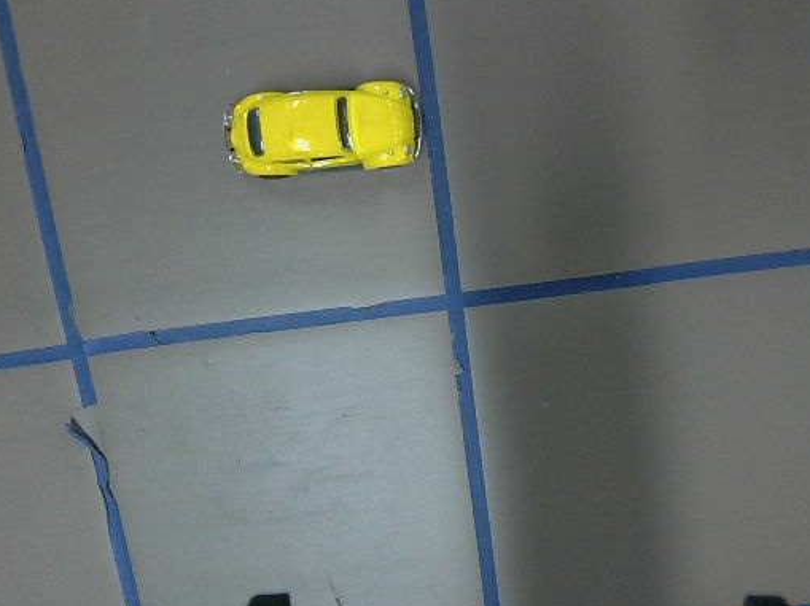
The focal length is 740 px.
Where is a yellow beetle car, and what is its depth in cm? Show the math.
Position in the image: (282, 134)
Endpoints: (226, 140), (419, 120)
Span in the image = √((419 - 226)² + (140 - 120)²) = 194 px
Actual span ≈ 11.3 cm
Depth = focal length × actual span / span in the image = 740 × 11.3 / 194 = 43.1 cm
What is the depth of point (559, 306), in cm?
46.3
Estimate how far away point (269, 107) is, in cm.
41.4
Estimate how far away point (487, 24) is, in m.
0.431
